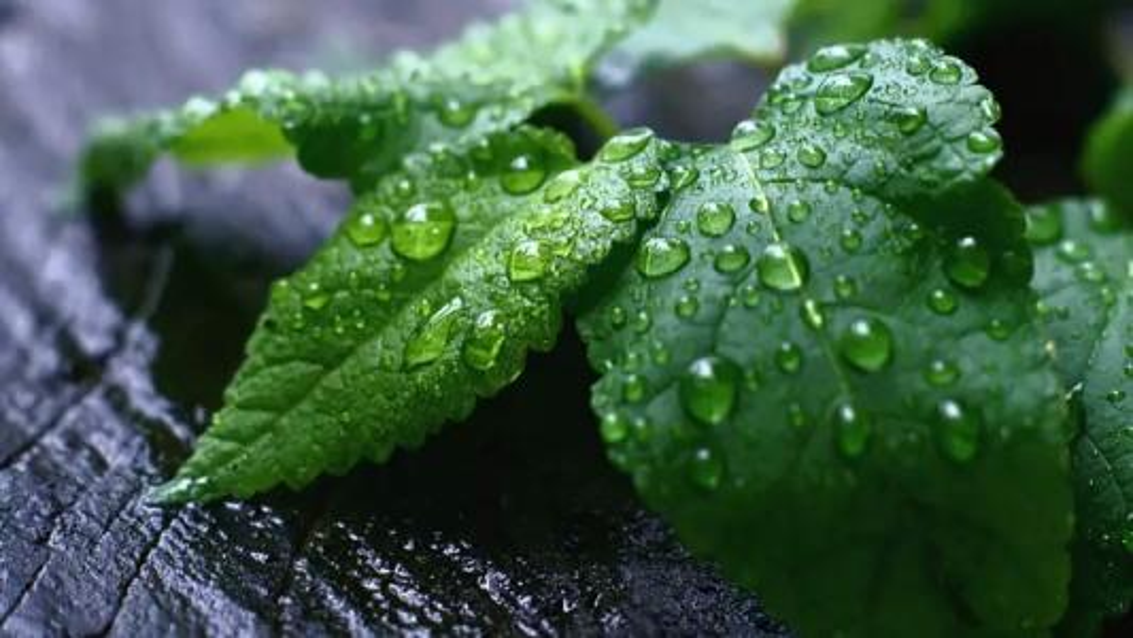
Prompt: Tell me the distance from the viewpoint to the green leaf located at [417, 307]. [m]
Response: 0.157m

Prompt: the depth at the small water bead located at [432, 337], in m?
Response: 0.154m

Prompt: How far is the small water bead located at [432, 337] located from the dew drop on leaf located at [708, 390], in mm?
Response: 24mm

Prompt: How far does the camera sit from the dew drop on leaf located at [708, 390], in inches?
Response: 5.6in

